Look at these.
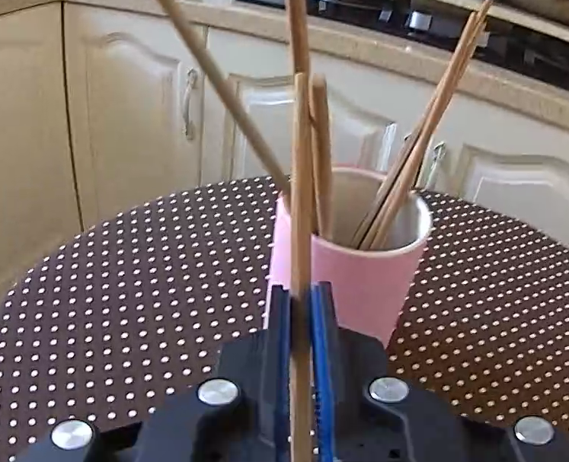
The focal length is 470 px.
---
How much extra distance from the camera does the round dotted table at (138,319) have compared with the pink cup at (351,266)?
8.6 cm

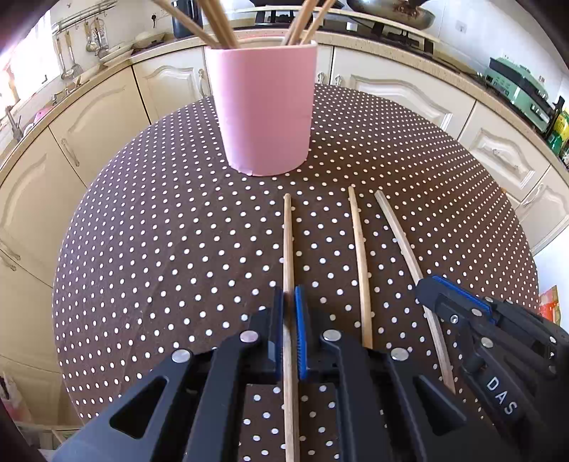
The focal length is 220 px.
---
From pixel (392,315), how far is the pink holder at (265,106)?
15.7 cm

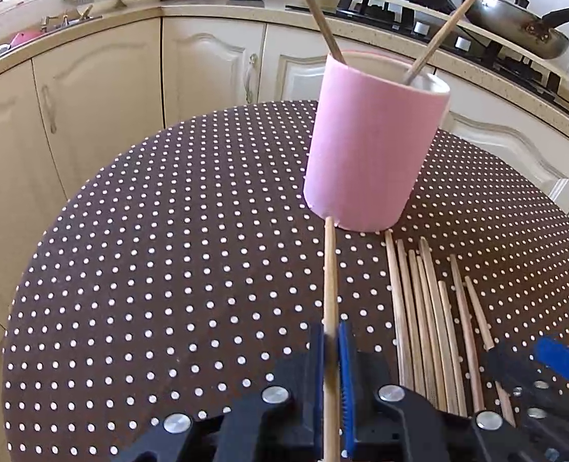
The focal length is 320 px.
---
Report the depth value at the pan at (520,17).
43.0 cm

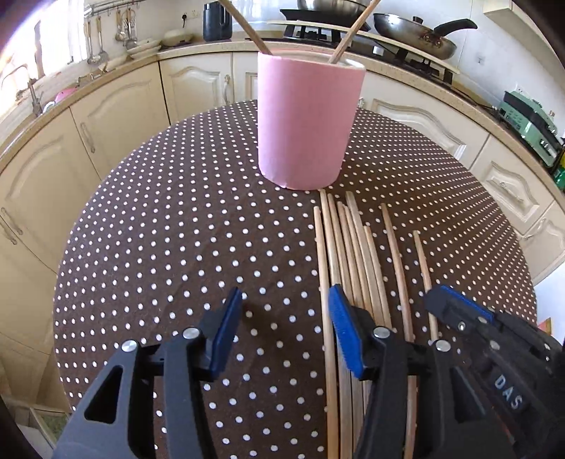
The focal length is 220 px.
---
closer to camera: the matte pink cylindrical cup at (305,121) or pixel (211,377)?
pixel (211,377)

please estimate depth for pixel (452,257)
15.7 cm

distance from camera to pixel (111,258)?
13.2 cm

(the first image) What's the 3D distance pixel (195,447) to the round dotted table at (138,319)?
24.8 cm

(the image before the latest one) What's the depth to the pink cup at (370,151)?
17.7 cm

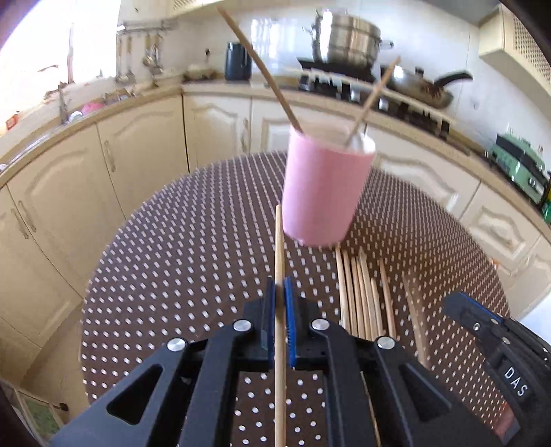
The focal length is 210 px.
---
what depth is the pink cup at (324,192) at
17.8 cm

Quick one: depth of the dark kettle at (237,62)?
80.1 cm

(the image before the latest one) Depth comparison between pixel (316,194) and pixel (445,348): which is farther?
pixel (316,194)

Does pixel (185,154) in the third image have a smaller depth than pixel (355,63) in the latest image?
yes

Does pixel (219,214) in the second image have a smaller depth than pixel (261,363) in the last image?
no

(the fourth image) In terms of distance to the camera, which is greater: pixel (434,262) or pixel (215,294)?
pixel (434,262)

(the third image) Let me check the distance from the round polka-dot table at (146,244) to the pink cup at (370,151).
15.3 cm

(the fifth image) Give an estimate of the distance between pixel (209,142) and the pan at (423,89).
90.4 cm

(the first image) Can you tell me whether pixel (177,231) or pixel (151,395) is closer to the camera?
pixel (151,395)

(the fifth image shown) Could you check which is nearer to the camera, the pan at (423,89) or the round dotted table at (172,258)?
the round dotted table

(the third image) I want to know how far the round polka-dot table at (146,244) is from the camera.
19.4 cm

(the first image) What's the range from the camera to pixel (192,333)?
29.9 cm

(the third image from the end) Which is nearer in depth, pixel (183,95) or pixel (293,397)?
pixel (293,397)

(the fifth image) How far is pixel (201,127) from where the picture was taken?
84.5 cm

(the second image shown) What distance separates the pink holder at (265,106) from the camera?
12.3 cm

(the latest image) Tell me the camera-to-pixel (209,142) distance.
87.9 cm

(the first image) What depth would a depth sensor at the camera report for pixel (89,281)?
32.1 cm

